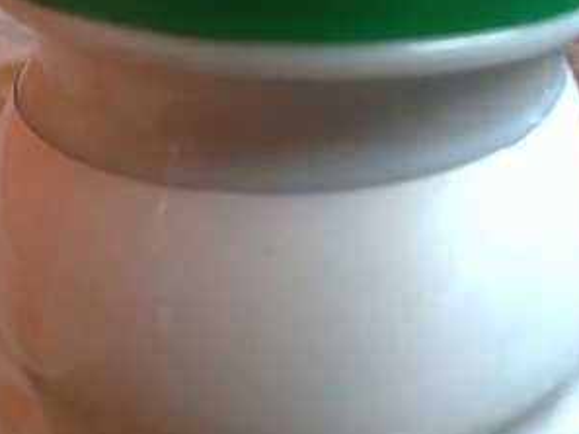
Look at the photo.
Locate the bottle and estimate the distance from the camera (cm).
<289, 253>, 5.5 cm
Let me know the depth of the surface at <193, 172>.
The z-distance from the camera to the surface at <193, 172> is 5.6 cm.
Checking: how far is the surface at <271, 333> from the surface at <154, 12>?
The straight-line distance between the surface at <271, 333> and the surface at <154, 12> is 2.4 cm.
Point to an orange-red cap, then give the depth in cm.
I don't see an orange-red cap.
